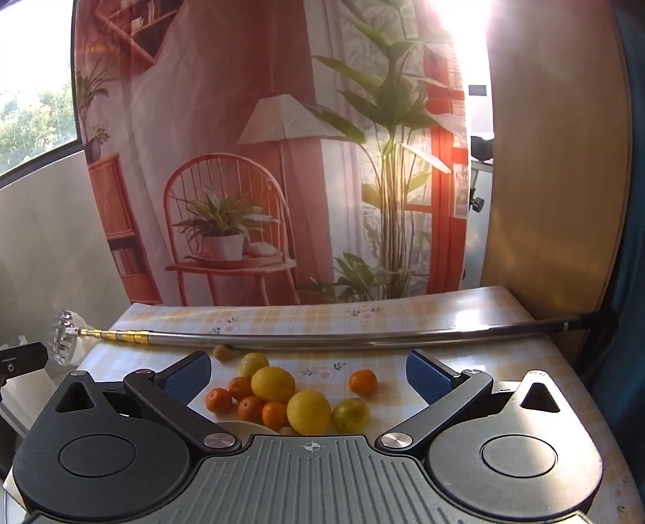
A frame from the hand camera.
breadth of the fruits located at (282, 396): 2.4 inches
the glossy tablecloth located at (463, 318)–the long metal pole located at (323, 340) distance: 10.6 inches
